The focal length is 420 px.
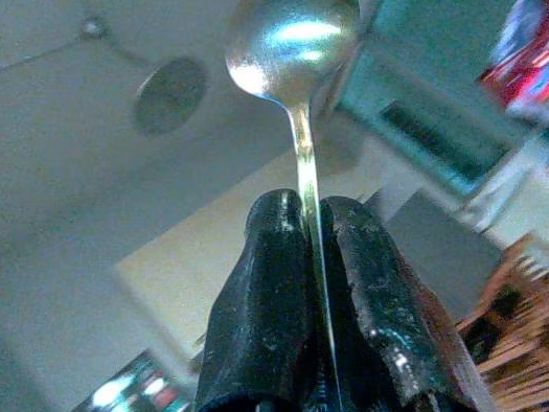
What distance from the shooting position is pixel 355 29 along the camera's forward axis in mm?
119

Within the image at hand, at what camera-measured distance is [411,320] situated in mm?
62

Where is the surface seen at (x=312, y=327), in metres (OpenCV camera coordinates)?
(0.006, 0.018, 0.063)

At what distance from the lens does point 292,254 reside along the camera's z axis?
0.239 ft

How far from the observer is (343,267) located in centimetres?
6.9

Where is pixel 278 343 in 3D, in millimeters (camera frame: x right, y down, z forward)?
(1, 19, 61)

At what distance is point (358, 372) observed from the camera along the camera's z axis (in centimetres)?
6.2

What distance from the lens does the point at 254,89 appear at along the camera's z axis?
12.2cm

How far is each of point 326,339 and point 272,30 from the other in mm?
90

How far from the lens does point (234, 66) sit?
0.415 ft

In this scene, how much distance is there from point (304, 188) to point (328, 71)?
38mm

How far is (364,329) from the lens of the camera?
61 mm

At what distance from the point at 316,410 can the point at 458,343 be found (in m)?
0.02

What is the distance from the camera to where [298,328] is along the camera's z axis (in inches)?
2.44

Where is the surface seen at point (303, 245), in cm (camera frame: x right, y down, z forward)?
(0.5, 0.7, 7.7)
